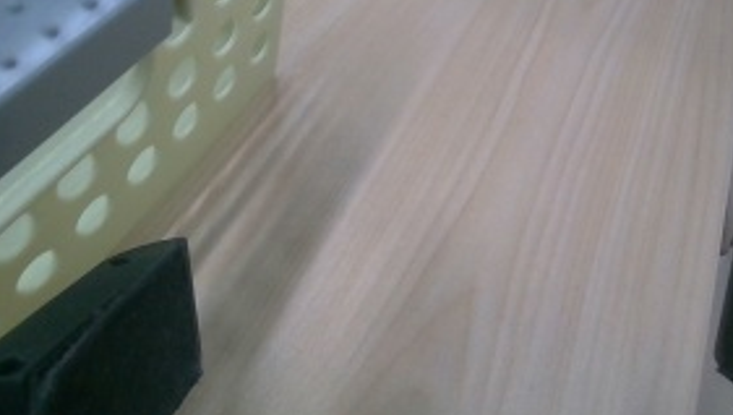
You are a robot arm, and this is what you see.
| front-most of the spot at pixel (x=669, y=384), the spot at pixel (x=627, y=173) | the spot at pixel (x=669, y=384) |
| farther from camera (the spot at pixel (x=350, y=348) vs the spot at pixel (x=405, y=16)) | the spot at pixel (x=405, y=16) |
| lens-to-spot at pixel (x=337, y=293) distance | 15 cm |
